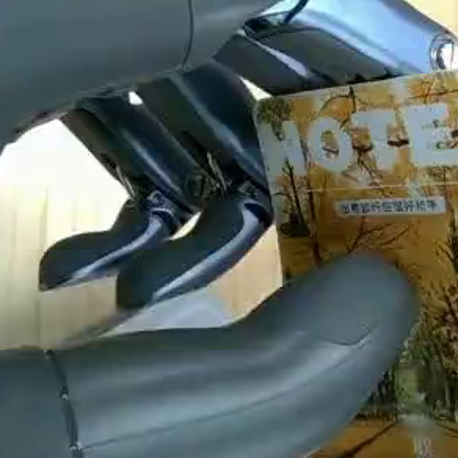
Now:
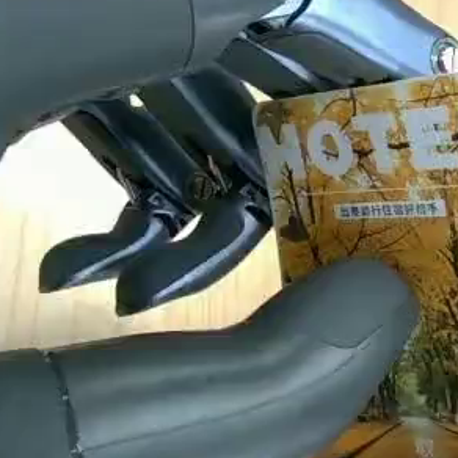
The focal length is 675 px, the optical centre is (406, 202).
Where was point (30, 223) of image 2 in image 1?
[84, 171]
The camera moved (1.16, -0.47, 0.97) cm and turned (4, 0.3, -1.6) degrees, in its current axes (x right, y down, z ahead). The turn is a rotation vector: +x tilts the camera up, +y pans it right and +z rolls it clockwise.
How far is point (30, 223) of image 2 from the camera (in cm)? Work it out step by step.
Match in image 1: (84, 171)
Lens distortion: small
With the camera's turn undone = (84, 171) rotated by (-4, -0.3, 1.6) degrees = (80, 209)
Shift in x = 80 − 30 = 50 px
Pixels from centre = 80 − 406 = -326 px
Depth = (focal length × move right − pixels from centre × move ahead) / shift = (675 × 1.16 − (-326) × 0.97) / 50 = (783 − (-316.22)) / 50 = 1099.22 / 50 = 22.0 cm
